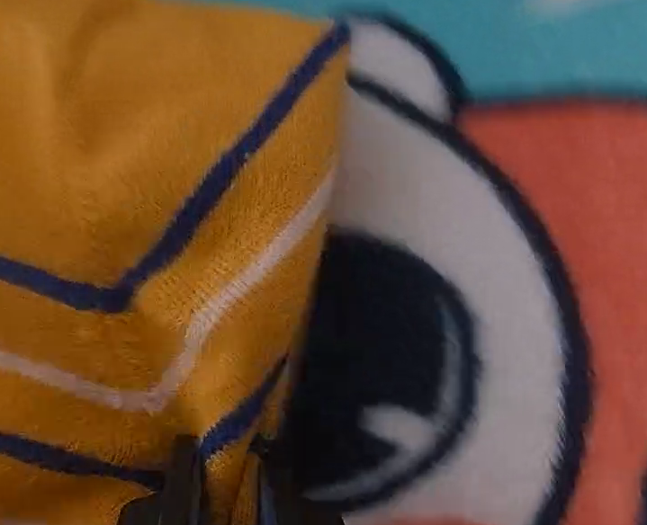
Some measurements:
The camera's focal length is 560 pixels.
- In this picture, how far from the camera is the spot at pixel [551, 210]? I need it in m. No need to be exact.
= 0.13
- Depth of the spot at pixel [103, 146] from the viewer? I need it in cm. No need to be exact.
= 12
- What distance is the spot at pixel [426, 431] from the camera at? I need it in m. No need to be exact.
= 0.12
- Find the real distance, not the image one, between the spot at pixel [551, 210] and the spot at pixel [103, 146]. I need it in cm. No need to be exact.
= 11
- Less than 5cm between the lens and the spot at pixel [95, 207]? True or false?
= False.
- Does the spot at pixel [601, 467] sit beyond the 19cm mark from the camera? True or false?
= False.
